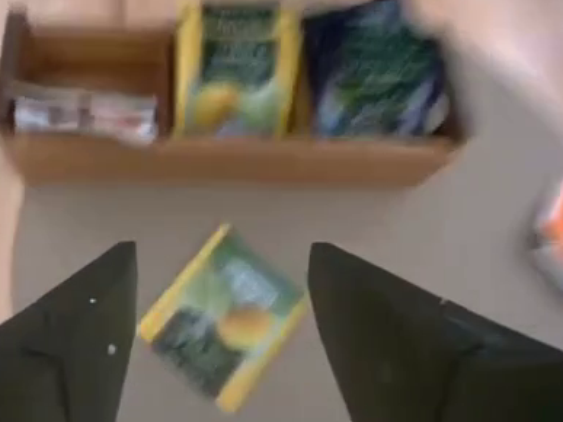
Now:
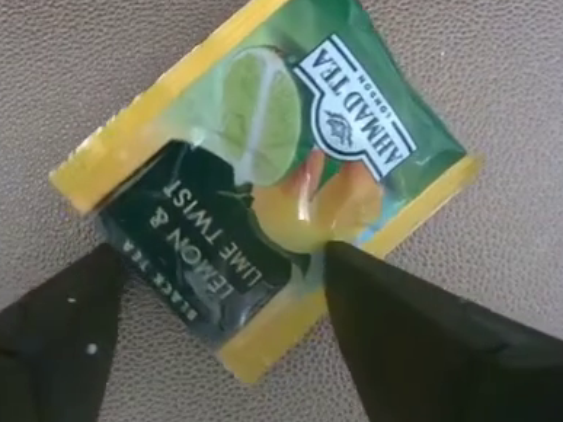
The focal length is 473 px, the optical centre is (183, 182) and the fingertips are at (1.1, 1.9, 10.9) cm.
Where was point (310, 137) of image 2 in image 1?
[233, 298]
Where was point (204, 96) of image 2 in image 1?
[194, 291]
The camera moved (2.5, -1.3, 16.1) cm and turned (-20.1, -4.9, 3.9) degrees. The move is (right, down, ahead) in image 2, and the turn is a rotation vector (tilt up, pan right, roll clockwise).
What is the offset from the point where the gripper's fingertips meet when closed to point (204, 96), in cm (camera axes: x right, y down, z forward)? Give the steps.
Same point in image 1: (194, 291)
Lens distortion: small
Without the rotation = (194, 291) rotated by (20.1, 4.9, -3.9) degrees = (236, 121)
Shift in x = 236 - 204 = 32 px
Pixels from centre = 236 - 183 = 53 px
Depth = (focal length * move right - pixels from centre * move ahead) / shift = (473 * 2.5 - 53 * 16.1) / 32 = (1182.5 - 853.3) / 32 = 329.2 / 32 = 10.3 cm
Right of the camera = (x - centre x) * depth / focal length = (204 - 183) * 10.3 / 473 = 0.5 cm
Down from the camera = (y - centre y) * depth / focal length = (96 - 182) * 10.3 / 473 = -1.9 cm
From the fingertips = (right, down, depth) - fingertips = (0.5, -1.9, 10.3) - (1.1, 1.9, 10.9) = (-0.6, -3.8, -0.6) cm
Is that point where the fingertips would close? no
